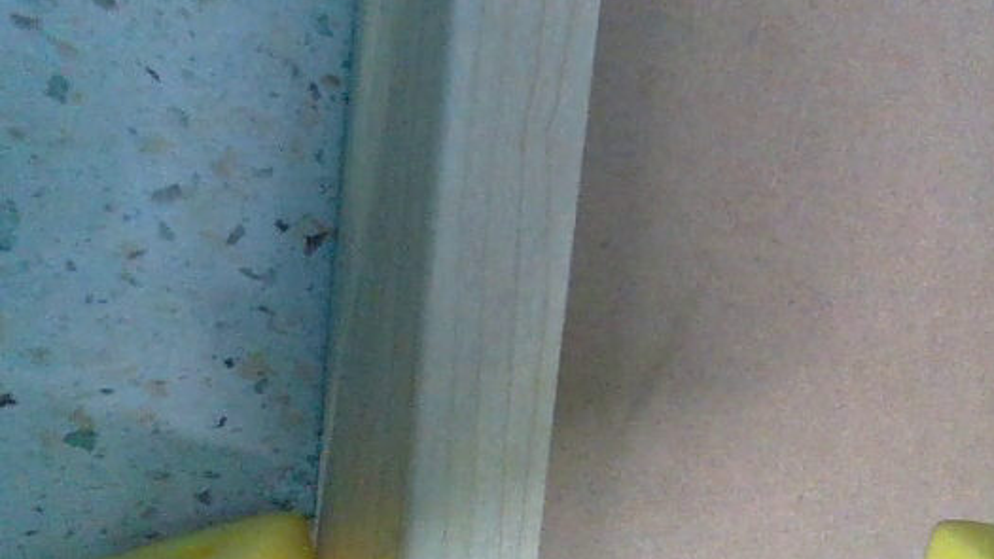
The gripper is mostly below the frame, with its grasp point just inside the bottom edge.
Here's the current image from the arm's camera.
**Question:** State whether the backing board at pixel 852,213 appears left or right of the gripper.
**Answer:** right

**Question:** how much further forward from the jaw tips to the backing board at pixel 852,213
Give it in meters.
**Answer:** 0.07

